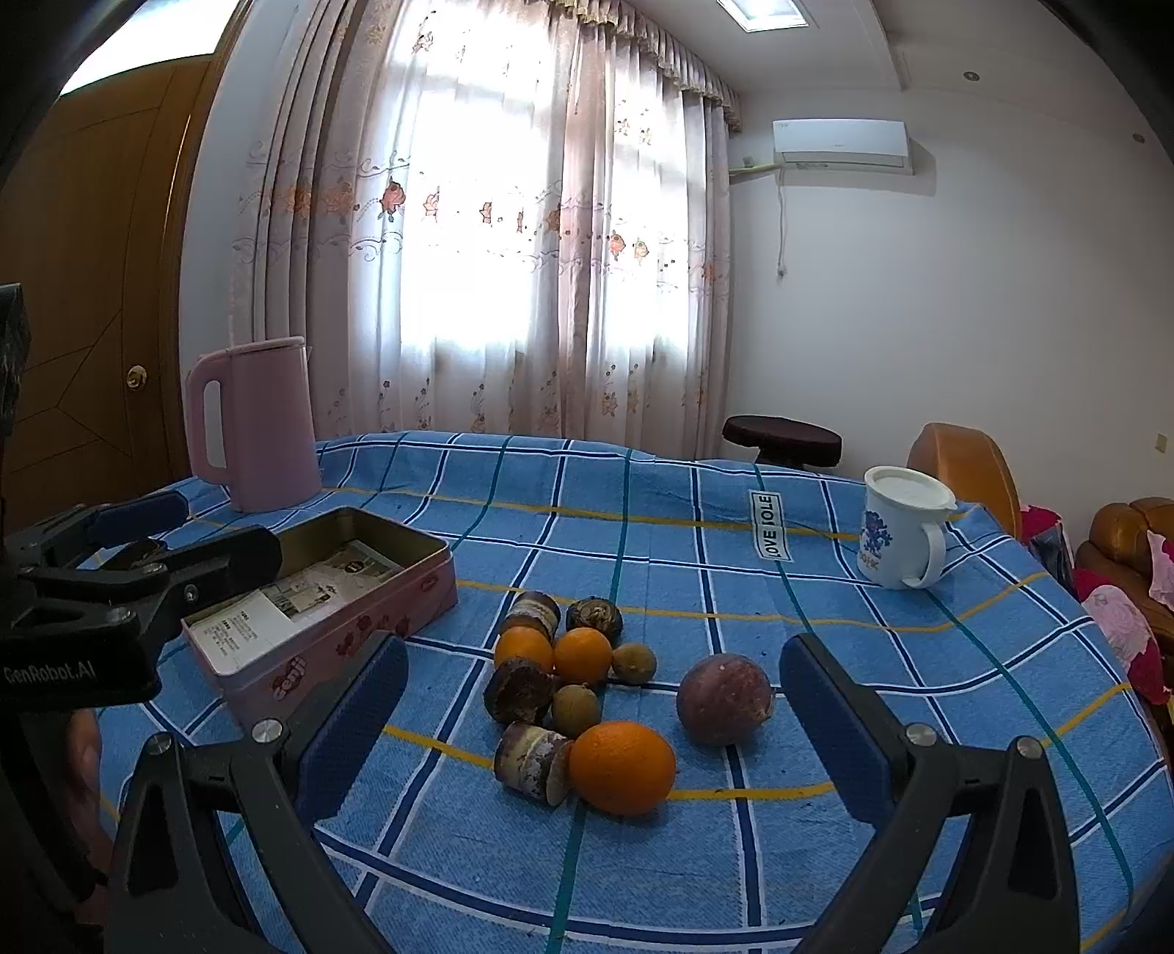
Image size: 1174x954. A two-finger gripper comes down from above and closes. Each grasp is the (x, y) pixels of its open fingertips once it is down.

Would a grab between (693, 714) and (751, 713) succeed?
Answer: No

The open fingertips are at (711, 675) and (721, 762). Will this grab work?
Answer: Yes

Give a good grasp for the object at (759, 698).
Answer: [[655, 696], [787, 724]]

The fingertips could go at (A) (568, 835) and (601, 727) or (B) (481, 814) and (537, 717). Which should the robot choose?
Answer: A

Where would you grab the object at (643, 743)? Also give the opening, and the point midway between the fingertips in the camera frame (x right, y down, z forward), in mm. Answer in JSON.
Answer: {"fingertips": [[490, 765], [681, 795]], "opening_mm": 90, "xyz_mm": [-4, 127, 177]}

